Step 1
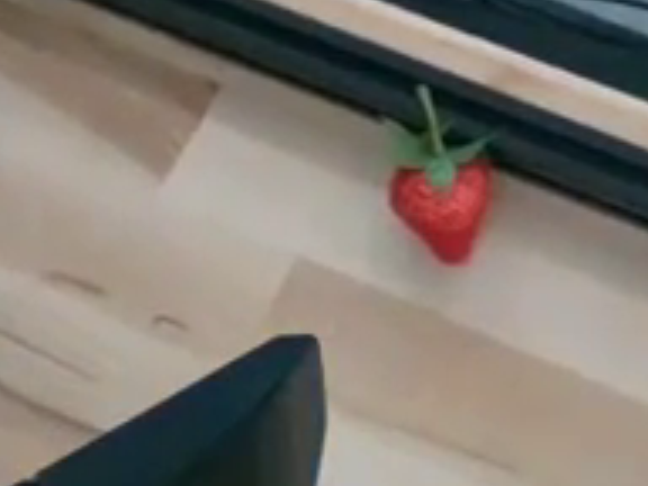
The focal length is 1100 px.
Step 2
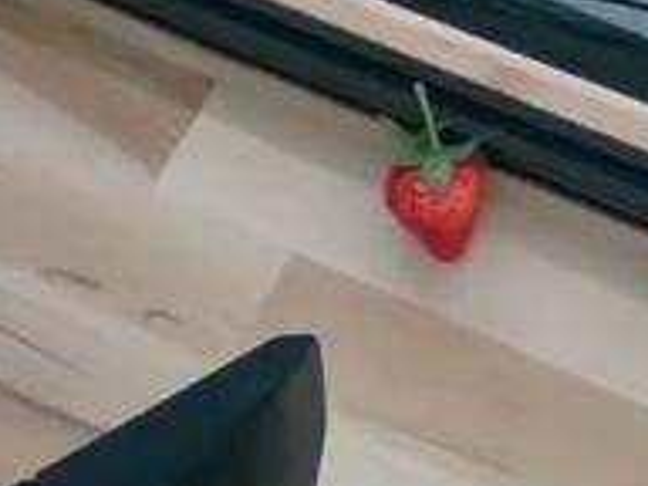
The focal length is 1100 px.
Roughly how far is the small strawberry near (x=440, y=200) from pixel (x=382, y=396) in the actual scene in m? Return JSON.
{"value_m": 0.065}
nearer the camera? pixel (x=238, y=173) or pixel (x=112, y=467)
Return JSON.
{"value": "pixel (x=112, y=467)"}
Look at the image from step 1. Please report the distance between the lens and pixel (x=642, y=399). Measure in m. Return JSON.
{"value_m": 0.335}
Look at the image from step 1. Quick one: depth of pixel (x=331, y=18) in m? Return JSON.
{"value_m": 0.389}
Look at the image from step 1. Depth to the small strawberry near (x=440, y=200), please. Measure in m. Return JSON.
{"value_m": 0.342}
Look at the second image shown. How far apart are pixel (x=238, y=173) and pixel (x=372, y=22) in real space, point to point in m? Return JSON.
{"value_m": 0.069}
